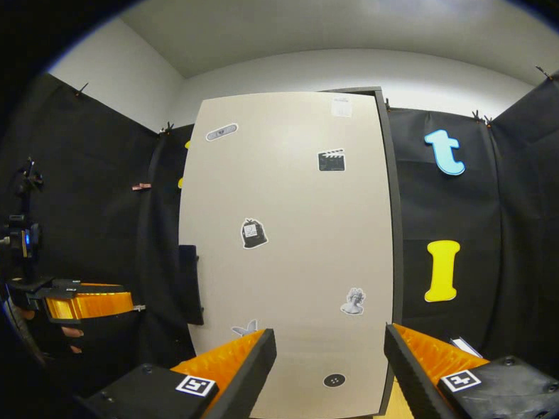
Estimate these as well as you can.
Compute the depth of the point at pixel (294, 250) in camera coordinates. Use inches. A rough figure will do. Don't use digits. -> fifteen inches
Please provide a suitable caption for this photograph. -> A robot gripper faces a pale panel decorated with stickers and surrounded by black drapes.
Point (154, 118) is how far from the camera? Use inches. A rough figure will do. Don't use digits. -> fifty-one inches
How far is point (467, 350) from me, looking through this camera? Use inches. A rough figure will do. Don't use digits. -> thirteen inches
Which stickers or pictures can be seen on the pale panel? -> The panel displays a clapperboard, a classical-style bust, a dark round button-like shape, a dark bag-like shape, a bandage-like strip, a pale winged shape and a faint pale square.
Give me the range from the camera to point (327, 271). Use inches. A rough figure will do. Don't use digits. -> fourteen inches
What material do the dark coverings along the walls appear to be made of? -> The dark coverings appear to be made of black fabric.
